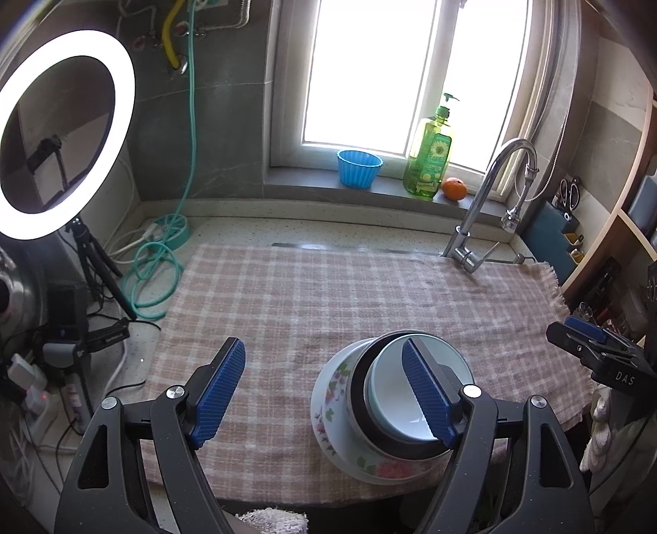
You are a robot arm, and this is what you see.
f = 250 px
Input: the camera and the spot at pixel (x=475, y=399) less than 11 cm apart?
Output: Yep.
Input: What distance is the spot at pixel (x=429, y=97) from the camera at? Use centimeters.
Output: 49.9 cm, roughly.
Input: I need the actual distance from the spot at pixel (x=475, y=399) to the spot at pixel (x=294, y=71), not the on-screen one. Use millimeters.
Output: I get 660 mm.
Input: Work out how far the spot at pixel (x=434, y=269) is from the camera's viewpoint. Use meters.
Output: Somewhere near 0.495 m.
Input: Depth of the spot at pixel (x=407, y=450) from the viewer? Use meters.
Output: Around 0.177 m.
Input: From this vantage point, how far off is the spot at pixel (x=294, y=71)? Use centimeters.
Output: It's about 45.5 cm away.
